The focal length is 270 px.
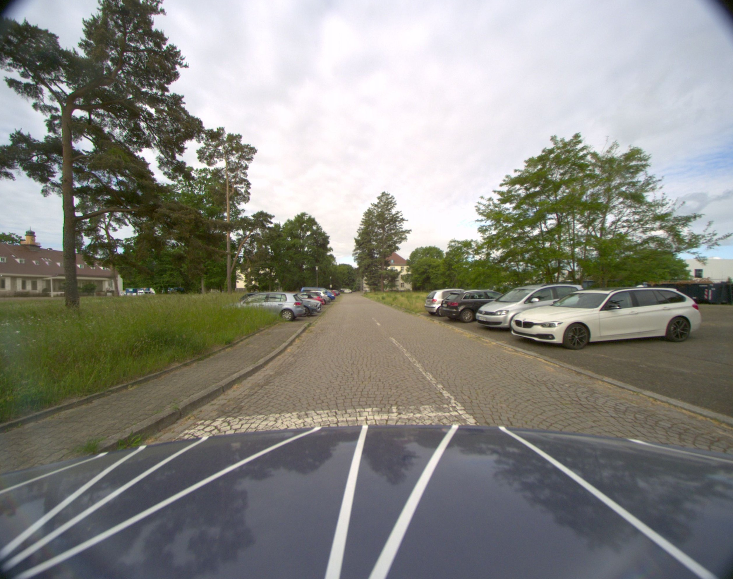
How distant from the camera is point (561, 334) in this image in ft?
21.0

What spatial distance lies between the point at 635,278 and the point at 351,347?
20.7 meters

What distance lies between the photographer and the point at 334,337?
30.9 feet

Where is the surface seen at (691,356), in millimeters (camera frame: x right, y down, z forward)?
(7464, 1534, 6129)

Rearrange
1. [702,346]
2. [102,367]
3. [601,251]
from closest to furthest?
1. [102,367]
2. [702,346]
3. [601,251]

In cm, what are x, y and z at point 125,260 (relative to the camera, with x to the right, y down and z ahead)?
(-1202, -141, 1326)

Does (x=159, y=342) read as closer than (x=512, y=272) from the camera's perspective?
Yes

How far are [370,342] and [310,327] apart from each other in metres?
4.31

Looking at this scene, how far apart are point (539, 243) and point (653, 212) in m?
6.30

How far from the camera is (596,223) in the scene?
17.1 m

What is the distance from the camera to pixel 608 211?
16.1 metres

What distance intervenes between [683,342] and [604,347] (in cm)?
221

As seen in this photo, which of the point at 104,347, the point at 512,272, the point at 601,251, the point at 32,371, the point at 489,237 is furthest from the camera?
the point at 489,237

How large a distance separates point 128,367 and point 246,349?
2.95 metres

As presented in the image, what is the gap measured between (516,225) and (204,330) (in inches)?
667

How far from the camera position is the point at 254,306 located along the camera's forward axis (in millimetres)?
11227

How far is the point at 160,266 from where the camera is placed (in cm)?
7017

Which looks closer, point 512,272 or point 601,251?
point 601,251

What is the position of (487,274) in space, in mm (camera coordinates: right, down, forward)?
(7325, -884, 16207)

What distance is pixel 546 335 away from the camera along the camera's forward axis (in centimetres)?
658

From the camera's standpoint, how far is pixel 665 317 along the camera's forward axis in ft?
21.9

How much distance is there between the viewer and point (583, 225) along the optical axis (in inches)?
761
